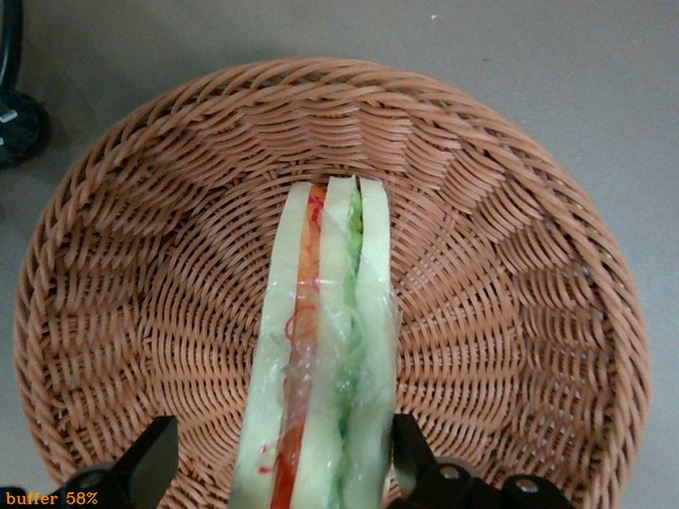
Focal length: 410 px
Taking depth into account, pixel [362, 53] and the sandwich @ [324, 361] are 154 millimeters apart.
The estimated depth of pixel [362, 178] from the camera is 198 millimeters.
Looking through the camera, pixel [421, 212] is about 206 millimeters away.
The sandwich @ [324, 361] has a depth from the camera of 146 millimeters.
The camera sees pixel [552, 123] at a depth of 205 millimeters.
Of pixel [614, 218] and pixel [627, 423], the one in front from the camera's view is pixel [627, 423].
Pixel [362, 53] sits 207 millimeters from the camera.
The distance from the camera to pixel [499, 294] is 209 millimeters.
